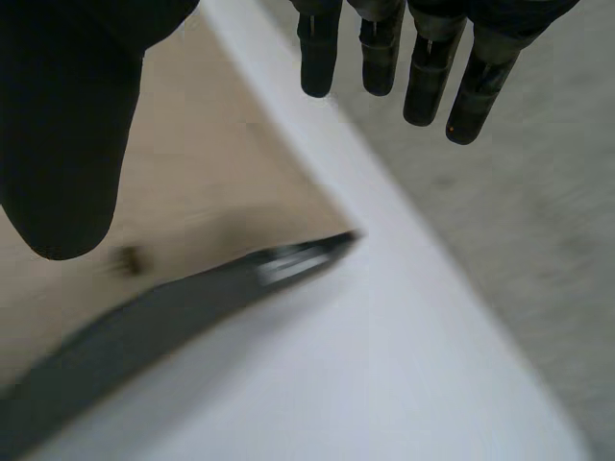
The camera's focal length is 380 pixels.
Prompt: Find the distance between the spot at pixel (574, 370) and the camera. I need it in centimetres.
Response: 54.7 cm.

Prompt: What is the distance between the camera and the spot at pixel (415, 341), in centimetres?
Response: 45.3 cm.

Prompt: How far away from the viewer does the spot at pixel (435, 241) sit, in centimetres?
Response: 62.5 cm.

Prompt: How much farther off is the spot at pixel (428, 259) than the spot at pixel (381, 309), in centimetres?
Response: 13.0 cm.

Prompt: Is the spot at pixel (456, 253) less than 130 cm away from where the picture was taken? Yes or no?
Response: Yes.

